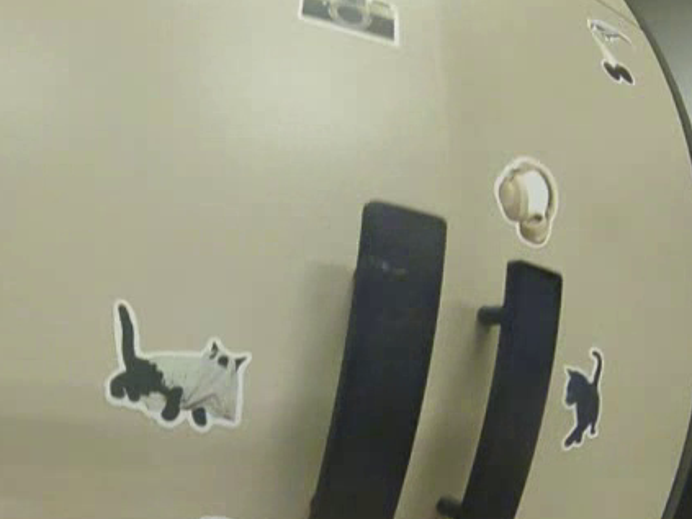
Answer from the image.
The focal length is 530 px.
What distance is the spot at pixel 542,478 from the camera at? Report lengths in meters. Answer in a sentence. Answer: Relative to the camera, the spot at pixel 542,478 sits at a depth of 0.242 metres.
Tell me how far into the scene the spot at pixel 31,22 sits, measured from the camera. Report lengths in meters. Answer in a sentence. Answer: Looking through the camera, the spot at pixel 31,22 is about 0.175 metres away.
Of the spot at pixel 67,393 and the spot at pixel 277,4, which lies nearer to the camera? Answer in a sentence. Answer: Between the spot at pixel 67,393 and the spot at pixel 277,4, the one more in the foreground is the spot at pixel 67,393.
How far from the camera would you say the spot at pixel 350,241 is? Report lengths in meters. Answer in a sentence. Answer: The spot at pixel 350,241 has a depth from the camera of 0.209 metres.
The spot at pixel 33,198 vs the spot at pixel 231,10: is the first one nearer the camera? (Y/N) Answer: Y
